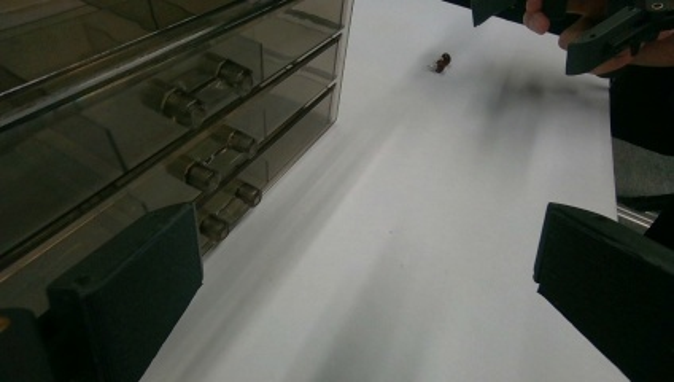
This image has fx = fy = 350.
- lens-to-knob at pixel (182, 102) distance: 4.4 in
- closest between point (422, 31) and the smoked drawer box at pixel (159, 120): the smoked drawer box at pixel (159, 120)
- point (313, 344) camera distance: 6.2 in
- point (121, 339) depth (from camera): 2.4 in
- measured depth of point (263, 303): 6.6 in
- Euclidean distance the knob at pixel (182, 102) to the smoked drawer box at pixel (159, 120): 0.4 in
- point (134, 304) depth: 2.5 in
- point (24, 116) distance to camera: 3.2 in
